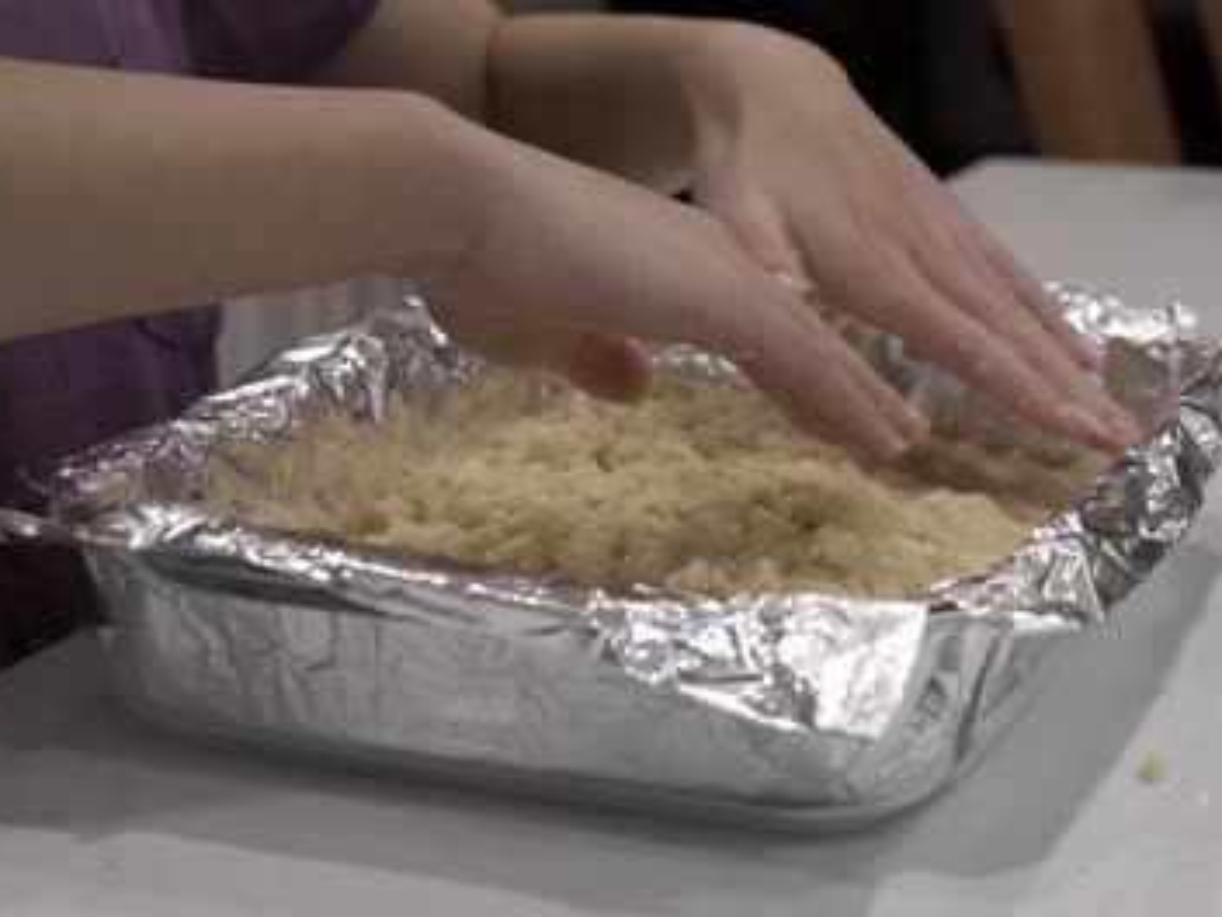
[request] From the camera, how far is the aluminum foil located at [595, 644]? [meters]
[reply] 1.010 m
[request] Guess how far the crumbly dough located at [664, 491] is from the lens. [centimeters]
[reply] 118.9 cm
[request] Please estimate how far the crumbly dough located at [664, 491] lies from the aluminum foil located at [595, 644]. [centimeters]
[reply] 18.4 cm
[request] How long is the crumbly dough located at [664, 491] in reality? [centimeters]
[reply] 28.1 cm
